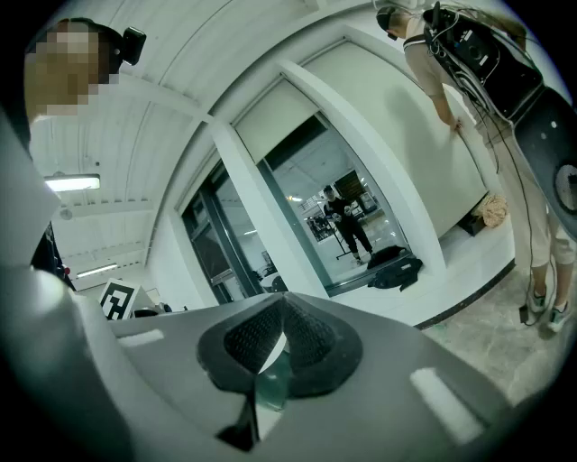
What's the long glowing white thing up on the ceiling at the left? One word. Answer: Light
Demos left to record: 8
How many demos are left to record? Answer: There are 8 demos left to record.
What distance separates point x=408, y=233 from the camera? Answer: 0.752 meters
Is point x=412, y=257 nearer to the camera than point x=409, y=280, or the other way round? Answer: Point x=409, y=280
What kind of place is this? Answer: Indoor lab or workshop
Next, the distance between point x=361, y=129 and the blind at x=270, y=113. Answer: 0.847 meters
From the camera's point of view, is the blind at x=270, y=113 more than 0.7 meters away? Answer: Yes
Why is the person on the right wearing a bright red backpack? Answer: The backpack on the person at the right is black, not red.
